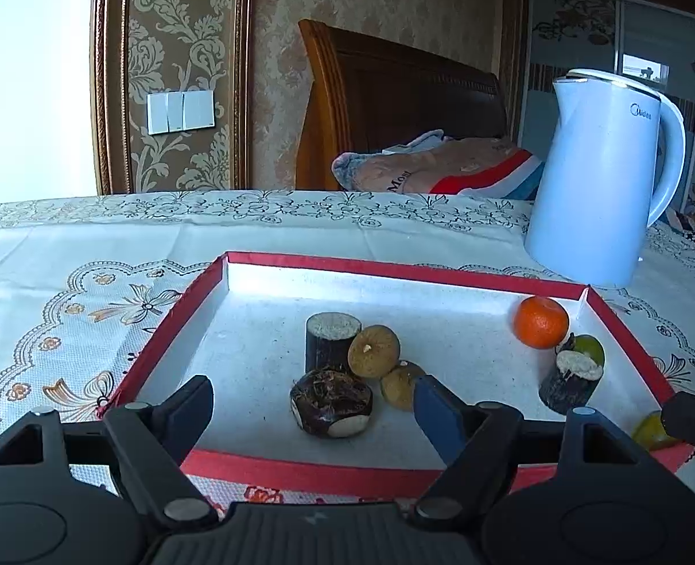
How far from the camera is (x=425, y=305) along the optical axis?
344 mm

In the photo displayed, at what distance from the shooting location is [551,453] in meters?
0.090

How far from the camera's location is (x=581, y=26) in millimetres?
2755

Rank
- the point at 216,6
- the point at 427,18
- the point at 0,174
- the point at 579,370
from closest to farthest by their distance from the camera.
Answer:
the point at 579,370, the point at 0,174, the point at 216,6, the point at 427,18

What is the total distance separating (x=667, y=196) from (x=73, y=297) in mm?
674

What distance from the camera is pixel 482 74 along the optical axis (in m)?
2.267

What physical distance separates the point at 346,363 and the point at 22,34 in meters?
0.850

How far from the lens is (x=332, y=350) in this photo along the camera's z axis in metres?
0.242

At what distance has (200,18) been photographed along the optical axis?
0.804m

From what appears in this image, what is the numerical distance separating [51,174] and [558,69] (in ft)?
12.254

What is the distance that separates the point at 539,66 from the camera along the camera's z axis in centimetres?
312.7

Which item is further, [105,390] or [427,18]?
[427,18]

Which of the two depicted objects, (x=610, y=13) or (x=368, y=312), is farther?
(x=610, y=13)

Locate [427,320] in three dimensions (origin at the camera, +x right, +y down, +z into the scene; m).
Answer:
(0.062, 0.029, 0.330)

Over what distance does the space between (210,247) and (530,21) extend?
12.630 ft

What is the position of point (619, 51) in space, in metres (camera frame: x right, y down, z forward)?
(2.290, -1.875, 2.639)

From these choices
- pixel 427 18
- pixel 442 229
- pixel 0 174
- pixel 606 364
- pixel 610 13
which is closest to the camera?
pixel 606 364

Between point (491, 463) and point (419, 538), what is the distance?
27 mm

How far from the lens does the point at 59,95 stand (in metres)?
0.642

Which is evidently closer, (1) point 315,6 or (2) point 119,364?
(2) point 119,364

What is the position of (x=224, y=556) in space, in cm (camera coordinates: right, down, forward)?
(-1.6, 3.7, 4.8)

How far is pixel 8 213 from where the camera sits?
0.493 meters

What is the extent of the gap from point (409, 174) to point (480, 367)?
0.904 metres
